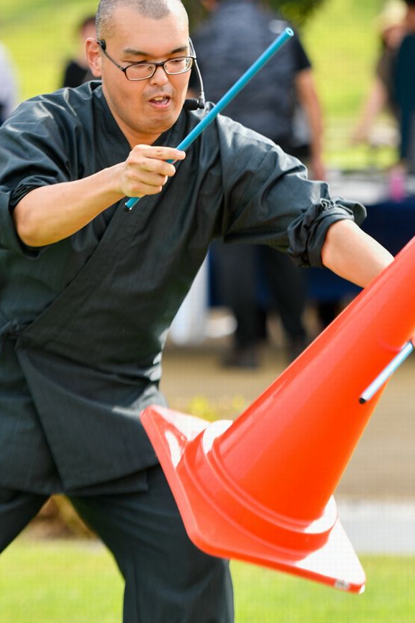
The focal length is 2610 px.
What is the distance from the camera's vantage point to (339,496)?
9890 mm

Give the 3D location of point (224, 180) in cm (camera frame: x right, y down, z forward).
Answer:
(3, -25, 504)

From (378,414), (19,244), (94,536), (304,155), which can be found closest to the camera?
(19,244)

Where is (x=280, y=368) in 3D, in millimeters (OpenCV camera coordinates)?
(397, 309, 14110)

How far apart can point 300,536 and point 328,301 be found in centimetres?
1074

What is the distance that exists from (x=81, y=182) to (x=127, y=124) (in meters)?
0.69

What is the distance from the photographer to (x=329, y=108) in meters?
45.5

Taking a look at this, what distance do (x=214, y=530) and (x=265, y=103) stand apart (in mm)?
9098

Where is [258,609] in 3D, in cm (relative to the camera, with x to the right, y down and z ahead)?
(15, 86, 753)

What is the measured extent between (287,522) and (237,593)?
3.41 m

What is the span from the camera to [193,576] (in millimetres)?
4983

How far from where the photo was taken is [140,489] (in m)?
5.19

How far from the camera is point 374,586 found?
7.83 m

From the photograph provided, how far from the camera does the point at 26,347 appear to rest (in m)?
5.10

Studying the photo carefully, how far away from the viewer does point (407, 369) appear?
14.4 meters

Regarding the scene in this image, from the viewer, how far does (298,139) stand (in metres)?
15.1

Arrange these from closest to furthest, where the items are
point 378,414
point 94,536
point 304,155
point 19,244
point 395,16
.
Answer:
point 19,244 → point 94,536 → point 378,414 → point 304,155 → point 395,16

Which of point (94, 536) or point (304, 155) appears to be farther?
point (304, 155)

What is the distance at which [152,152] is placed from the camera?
4.07m

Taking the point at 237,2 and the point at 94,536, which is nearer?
the point at 94,536

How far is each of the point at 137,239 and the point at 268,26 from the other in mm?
8218

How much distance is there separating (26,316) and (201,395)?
7885 millimetres

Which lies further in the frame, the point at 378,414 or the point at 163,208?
the point at 378,414
